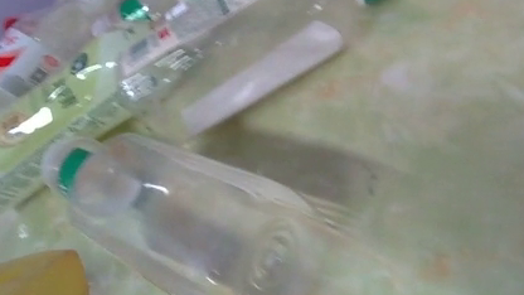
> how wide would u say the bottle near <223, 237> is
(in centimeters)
~5.9 centimeters.
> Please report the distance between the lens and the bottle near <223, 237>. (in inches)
~8.1 inches.
